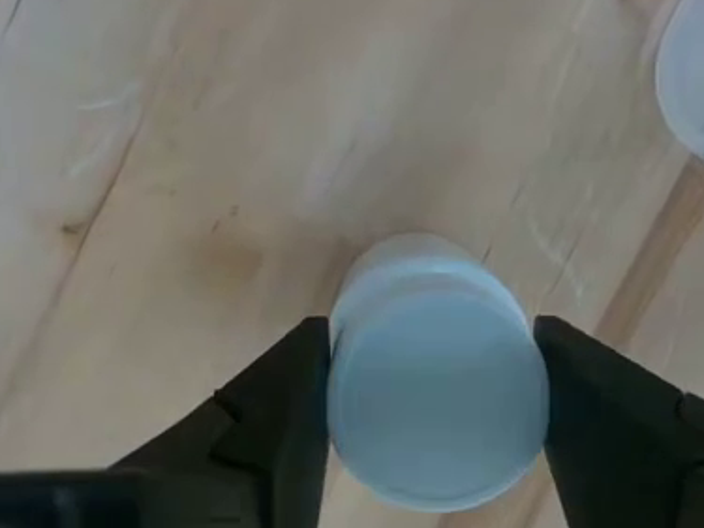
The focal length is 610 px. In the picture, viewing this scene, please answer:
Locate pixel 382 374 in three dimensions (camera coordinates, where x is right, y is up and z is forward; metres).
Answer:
(0.005, -0.017, 0.094)

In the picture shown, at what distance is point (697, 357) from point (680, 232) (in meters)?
0.035

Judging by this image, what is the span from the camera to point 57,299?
17.0 centimetres

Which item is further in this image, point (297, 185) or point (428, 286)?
point (297, 185)

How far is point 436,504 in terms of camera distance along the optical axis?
9.5 centimetres

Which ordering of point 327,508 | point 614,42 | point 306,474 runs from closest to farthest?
1. point 306,474
2. point 614,42
3. point 327,508

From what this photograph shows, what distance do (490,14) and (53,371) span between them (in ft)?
0.496

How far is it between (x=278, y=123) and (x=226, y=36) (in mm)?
26

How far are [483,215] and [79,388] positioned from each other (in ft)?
0.393

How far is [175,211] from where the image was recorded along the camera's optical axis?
0.165 meters

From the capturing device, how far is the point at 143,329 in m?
0.170

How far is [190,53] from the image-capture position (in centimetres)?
15.9

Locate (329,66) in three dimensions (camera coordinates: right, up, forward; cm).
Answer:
(-0.6, 5.1, 15.7)

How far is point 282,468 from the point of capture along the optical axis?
0.067m

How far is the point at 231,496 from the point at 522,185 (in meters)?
0.125

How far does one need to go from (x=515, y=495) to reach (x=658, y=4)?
136 millimetres

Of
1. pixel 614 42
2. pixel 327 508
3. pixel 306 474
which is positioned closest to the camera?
pixel 306 474

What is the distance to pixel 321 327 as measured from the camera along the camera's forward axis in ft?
0.332

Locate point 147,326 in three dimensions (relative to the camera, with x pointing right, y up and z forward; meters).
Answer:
(-0.055, -0.017, 0.169)

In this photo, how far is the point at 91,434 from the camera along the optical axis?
6.87 inches

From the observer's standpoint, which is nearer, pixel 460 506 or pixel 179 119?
pixel 460 506

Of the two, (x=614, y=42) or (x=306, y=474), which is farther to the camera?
(x=614, y=42)

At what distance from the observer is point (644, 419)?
0.072m
